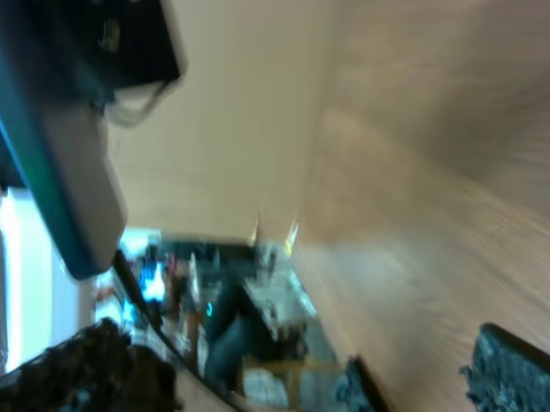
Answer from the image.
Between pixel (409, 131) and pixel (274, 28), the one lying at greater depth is pixel (274, 28).
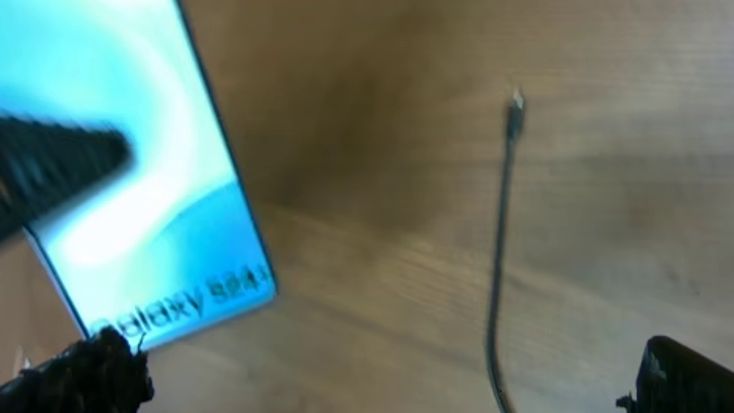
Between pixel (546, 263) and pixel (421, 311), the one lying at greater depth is pixel (421, 311).
